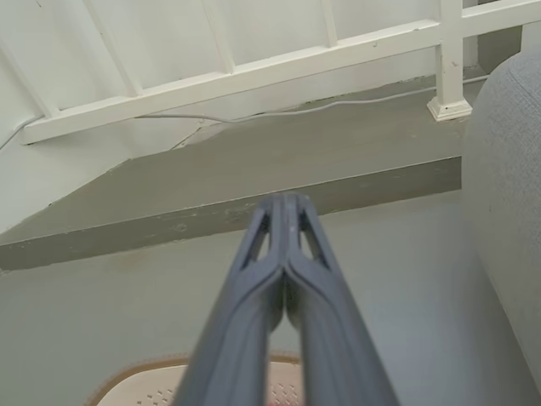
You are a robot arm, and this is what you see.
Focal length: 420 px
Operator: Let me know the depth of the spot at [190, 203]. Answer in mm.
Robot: 768 millimetres
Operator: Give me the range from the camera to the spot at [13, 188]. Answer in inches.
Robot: 33.4 inches
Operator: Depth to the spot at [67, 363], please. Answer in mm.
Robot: 658 millimetres
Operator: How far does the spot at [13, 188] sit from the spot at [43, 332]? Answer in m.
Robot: 0.315 metres
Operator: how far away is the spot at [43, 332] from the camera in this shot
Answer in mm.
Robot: 724 millimetres
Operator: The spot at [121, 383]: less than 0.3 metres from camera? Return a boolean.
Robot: false
